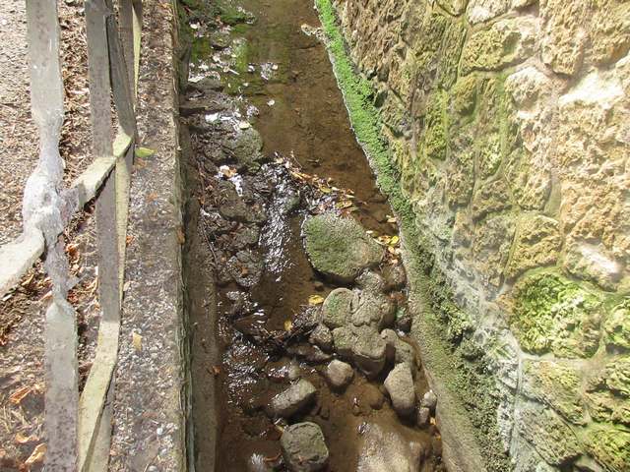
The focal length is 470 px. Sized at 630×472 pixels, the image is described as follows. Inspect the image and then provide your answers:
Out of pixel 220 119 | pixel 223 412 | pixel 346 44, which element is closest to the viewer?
pixel 223 412

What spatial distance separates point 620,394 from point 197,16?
4.61 metres

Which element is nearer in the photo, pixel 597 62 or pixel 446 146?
pixel 597 62

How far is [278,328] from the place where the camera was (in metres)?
2.74

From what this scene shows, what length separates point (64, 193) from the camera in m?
1.16

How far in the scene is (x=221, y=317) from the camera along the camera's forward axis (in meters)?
2.73

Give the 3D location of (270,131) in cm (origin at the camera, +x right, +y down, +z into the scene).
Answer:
(-36, -84, 375)

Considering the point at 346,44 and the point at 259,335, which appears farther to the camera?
the point at 346,44

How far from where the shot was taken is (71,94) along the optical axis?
8.09 ft

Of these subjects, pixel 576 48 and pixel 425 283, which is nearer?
pixel 576 48

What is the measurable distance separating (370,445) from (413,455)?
23cm

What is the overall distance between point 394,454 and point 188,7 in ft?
14.4

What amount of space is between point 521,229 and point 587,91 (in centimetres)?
61

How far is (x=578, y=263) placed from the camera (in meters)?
1.67

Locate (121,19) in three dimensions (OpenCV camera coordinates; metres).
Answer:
(-1.12, -1.25, 2.71)

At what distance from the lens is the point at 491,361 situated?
228 centimetres

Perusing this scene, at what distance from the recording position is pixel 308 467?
2.23m

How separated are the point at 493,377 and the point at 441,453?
59 centimetres

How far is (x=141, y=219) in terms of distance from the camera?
2244 mm

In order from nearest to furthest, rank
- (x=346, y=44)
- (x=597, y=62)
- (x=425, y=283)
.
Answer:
(x=597, y=62) → (x=425, y=283) → (x=346, y=44)

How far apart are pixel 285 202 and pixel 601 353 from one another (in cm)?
218

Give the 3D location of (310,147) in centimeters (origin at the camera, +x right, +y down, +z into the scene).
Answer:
(-4, -70, 371)

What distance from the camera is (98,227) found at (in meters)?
1.69
